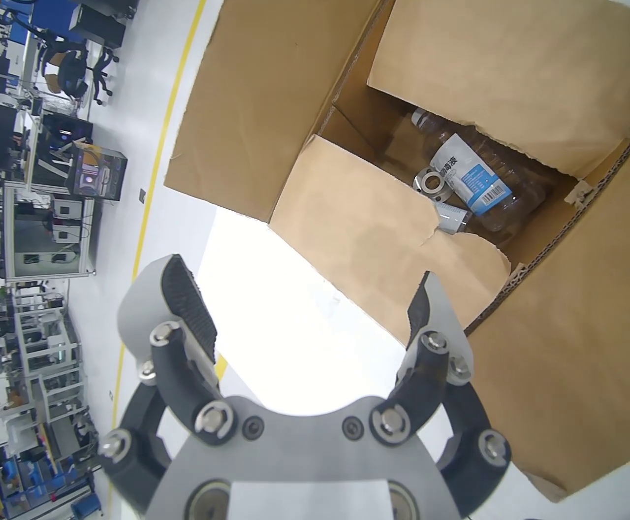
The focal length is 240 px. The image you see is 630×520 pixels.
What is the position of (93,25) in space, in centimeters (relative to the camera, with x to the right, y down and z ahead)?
(-224.9, -249.6, 212.3)

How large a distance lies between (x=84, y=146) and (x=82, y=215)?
2.801ft

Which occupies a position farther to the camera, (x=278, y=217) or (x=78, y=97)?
(x=78, y=97)

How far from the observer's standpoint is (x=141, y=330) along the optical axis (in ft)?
0.269

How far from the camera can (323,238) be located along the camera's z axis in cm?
25.4

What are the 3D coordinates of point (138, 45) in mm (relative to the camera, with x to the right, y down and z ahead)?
(-1658, -2131, 2110)

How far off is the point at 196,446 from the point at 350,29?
33.6cm

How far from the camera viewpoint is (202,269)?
652 millimetres

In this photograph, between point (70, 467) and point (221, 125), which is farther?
point (70, 467)

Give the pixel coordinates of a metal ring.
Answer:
[431, 181]

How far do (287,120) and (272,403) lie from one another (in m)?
0.560

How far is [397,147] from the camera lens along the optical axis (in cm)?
35.7

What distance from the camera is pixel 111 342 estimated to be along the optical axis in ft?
8.759

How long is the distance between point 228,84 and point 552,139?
28.3cm

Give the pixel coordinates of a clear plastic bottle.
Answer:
[467, 181]

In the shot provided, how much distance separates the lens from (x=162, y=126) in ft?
6.100

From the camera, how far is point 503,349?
0.173m

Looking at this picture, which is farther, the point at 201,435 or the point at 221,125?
the point at 221,125

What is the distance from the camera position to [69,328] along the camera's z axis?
3.588 m
